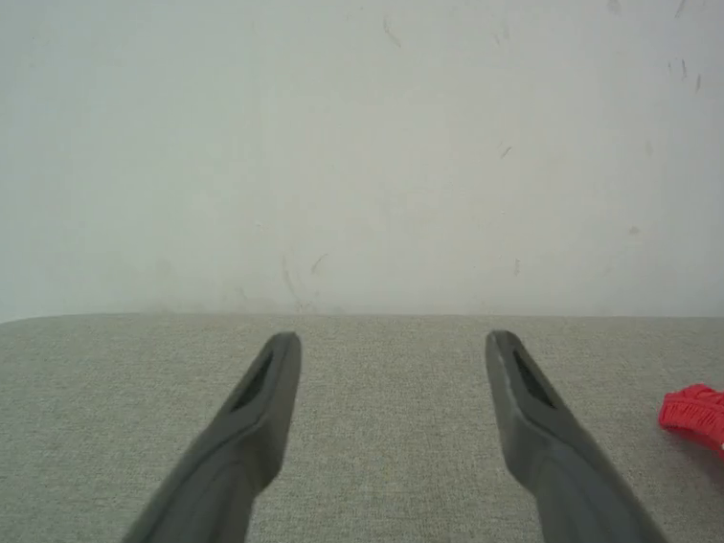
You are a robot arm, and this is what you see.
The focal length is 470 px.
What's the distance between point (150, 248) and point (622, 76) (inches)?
roughly 20.7 in
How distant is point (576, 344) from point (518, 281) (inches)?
roughly 8.1 in
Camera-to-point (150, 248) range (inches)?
roughly 21.8 in
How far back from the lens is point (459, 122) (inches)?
roughly 18.0 in
